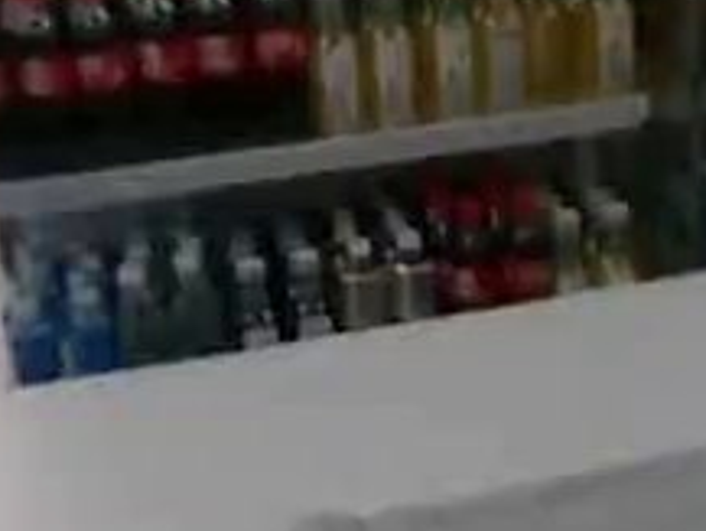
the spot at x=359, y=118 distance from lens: 1.37 m
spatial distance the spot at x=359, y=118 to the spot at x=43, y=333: 0.48 m
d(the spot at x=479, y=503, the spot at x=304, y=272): 0.97 m
